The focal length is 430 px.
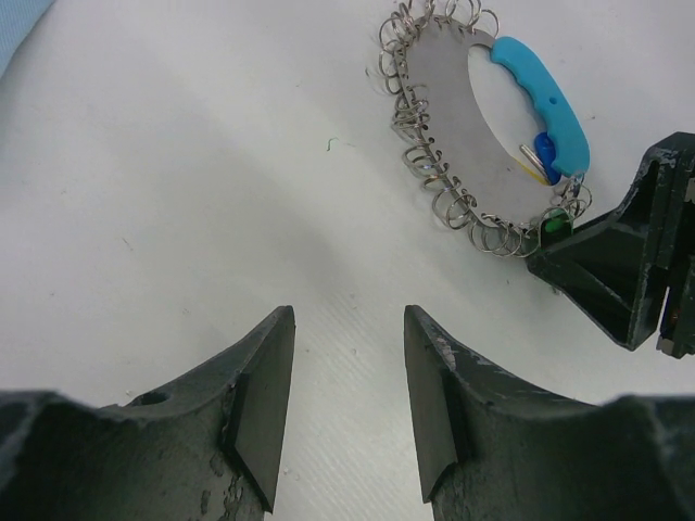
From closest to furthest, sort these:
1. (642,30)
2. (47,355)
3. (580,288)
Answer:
(47,355), (580,288), (642,30)

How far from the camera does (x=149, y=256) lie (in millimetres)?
208

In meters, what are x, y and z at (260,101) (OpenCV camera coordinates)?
(-0.055, -0.092, 0.246)

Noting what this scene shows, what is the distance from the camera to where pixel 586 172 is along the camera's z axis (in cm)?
30.2

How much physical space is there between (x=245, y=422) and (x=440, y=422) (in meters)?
0.039

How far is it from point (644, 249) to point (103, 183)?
25.3 centimetres

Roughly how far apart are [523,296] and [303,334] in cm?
13.9

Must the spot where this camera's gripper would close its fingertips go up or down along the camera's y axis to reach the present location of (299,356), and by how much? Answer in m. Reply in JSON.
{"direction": "down", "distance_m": 0.030}

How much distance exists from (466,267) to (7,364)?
0.234 metres

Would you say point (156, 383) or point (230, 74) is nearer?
point (156, 383)

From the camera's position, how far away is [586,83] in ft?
1.075

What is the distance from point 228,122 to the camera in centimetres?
23.8

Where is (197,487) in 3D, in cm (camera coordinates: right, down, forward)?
(-2.3, 3.3, 6.1)

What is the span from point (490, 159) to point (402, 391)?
0.162 metres

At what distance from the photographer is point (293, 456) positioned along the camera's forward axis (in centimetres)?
20.4

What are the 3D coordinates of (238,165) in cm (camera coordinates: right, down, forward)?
(-6.4, -5.2, 23.3)

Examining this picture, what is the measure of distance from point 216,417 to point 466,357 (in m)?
0.057

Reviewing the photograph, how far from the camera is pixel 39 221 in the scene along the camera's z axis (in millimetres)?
199

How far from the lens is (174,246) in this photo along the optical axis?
0.698 feet

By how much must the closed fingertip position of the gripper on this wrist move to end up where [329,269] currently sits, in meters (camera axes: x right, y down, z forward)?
(-0.011, -0.014, 0.083)

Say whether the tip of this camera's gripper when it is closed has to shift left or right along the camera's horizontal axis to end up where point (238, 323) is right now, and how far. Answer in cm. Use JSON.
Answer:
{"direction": "left", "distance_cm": 5.6}

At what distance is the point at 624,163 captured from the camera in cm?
31.7

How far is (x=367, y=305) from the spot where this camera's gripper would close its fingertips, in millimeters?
85

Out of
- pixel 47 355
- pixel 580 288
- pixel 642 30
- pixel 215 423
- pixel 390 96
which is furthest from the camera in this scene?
pixel 642 30

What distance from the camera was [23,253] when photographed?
194 mm

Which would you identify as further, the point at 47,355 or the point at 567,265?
the point at 567,265

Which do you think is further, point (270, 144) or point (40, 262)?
point (270, 144)
